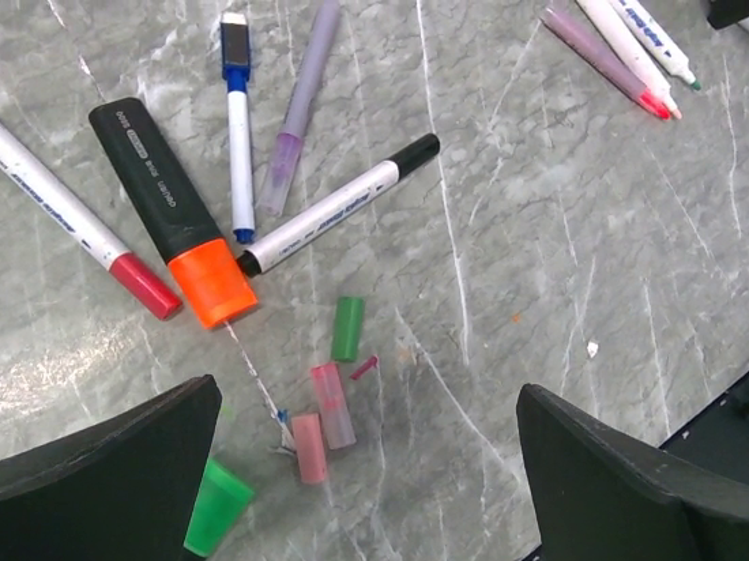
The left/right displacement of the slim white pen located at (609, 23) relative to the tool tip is 14.1 centimetres right.
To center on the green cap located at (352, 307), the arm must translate left.
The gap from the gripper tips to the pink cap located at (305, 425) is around 9.9 centimetres.
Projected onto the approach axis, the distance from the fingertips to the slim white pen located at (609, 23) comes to 28.0 centimetres.
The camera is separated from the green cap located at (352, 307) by 25.3 centimetres.
